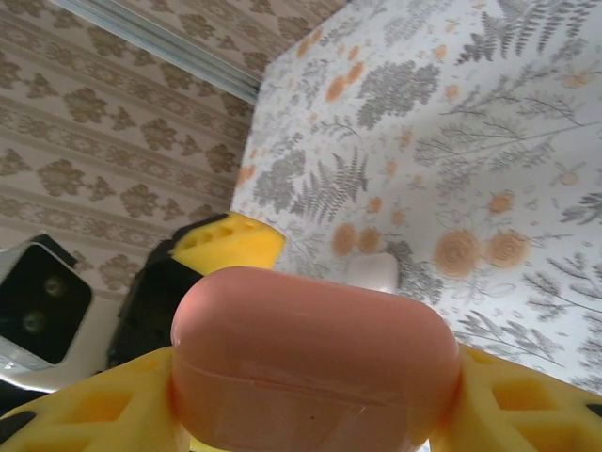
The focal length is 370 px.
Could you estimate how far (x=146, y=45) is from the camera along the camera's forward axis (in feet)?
2.392

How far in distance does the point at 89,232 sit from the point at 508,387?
2.410ft

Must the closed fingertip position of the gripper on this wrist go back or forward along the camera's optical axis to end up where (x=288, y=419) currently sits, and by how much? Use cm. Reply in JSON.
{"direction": "back", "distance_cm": 2.5}

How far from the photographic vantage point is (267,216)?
600 mm

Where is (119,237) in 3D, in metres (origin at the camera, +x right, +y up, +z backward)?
(-0.349, -0.023, -0.694)

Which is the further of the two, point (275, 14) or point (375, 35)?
point (275, 14)

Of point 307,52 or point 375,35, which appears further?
point 307,52

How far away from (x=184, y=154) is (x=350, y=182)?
1.499 ft

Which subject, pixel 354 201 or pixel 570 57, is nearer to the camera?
pixel 570 57

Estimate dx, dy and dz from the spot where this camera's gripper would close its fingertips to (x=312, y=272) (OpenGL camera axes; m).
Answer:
(0.010, -0.023, -0.370)

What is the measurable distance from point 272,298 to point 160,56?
32.43 inches

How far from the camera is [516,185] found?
28.4cm

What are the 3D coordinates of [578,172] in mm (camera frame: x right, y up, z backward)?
(190, 37, -251)

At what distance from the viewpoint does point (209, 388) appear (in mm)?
68

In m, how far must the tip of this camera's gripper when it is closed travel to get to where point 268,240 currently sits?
0.104

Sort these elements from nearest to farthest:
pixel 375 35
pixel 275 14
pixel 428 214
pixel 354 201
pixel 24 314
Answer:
pixel 24 314
pixel 428 214
pixel 354 201
pixel 375 35
pixel 275 14

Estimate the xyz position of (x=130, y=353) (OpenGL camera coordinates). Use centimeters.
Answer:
(-8.6, -6.3, -18.1)

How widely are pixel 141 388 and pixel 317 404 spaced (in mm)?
34

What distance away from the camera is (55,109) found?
644 mm

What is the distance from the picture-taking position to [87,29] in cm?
67.8

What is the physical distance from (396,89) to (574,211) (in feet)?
0.808

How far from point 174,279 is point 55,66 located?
660 millimetres

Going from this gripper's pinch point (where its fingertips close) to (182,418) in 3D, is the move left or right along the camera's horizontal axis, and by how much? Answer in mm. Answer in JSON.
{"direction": "left", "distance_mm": 25}

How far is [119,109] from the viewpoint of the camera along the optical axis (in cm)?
70.5

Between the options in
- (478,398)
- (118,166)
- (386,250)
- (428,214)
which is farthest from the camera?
(118,166)

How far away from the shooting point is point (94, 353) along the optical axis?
18.3 centimetres

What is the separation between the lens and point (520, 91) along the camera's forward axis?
30.1 cm
